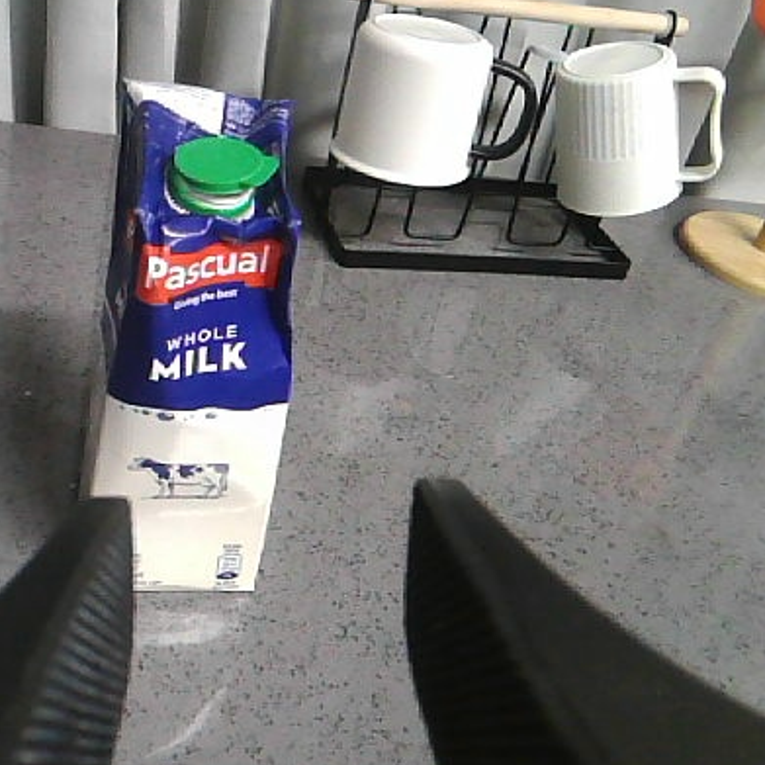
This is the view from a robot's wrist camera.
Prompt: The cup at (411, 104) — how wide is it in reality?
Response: The cup at (411, 104): about 12.6 cm.

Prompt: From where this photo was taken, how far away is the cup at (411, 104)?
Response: Maybe 58.9 cm.

